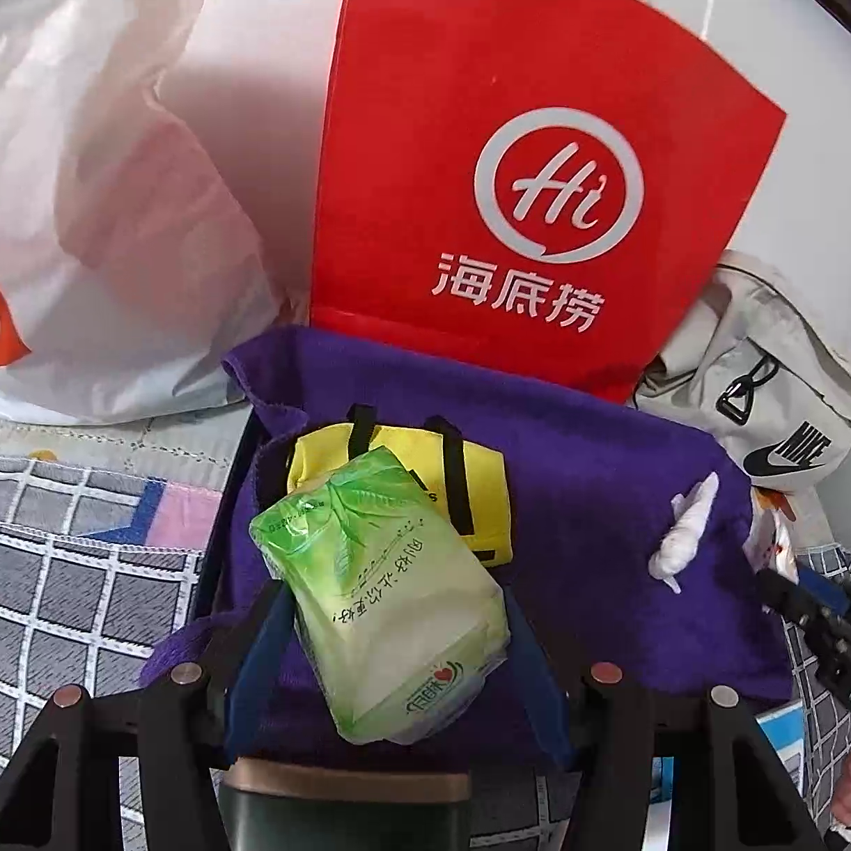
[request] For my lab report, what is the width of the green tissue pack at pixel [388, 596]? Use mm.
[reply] Something like 53mm.
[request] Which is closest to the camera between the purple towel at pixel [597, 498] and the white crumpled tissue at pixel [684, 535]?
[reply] The white crumpled tissue, it seems.
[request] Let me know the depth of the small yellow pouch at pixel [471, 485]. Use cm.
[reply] Approximately 20.8cm.
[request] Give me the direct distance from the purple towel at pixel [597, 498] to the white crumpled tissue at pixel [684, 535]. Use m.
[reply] Just about 0.063m.
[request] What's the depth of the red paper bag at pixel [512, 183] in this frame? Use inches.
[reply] Around 6.2in.
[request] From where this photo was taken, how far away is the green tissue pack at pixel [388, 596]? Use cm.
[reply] Approximately 10.6cm.
